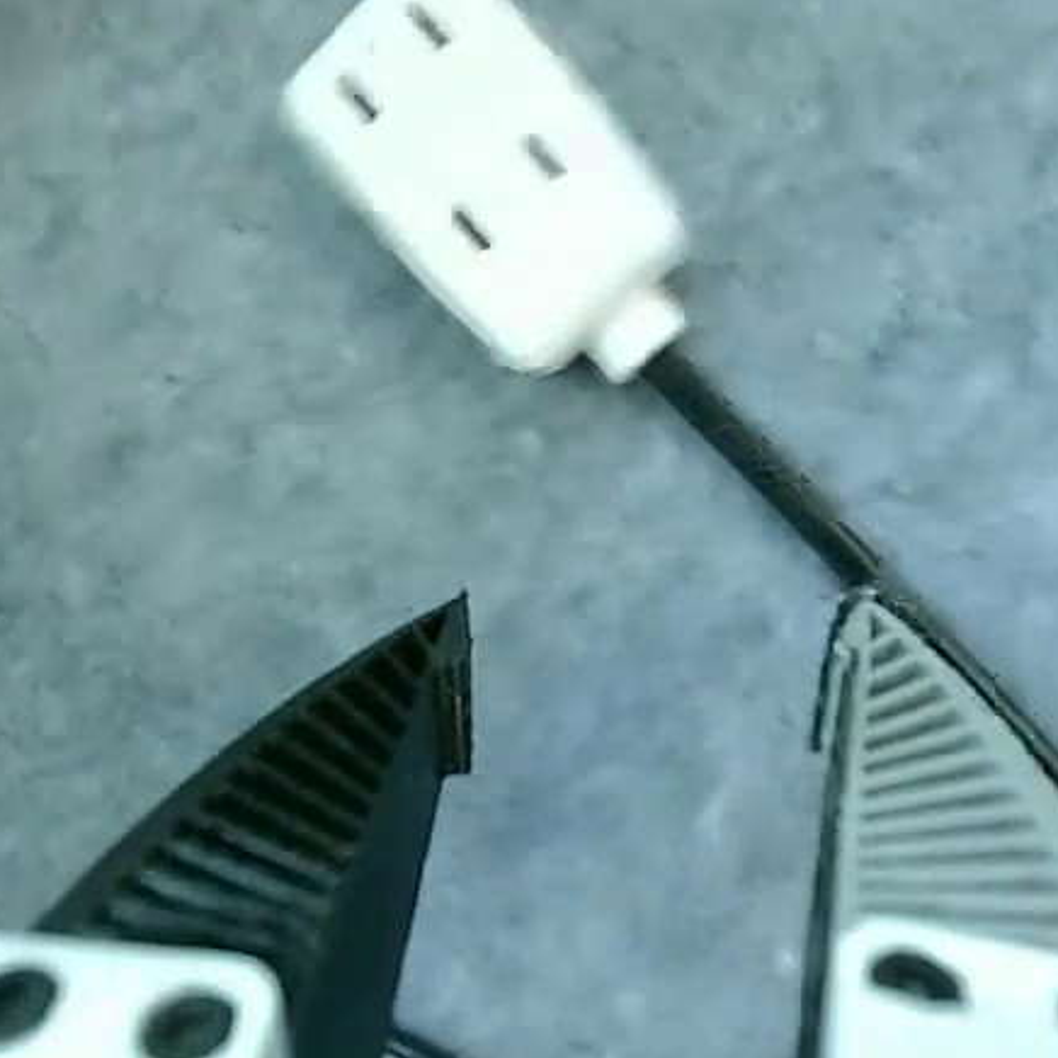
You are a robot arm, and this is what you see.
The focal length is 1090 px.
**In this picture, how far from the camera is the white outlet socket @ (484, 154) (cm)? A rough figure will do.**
13 centimetres

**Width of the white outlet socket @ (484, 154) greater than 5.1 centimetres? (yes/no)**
No

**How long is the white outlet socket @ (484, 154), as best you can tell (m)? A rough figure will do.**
0.06 metres

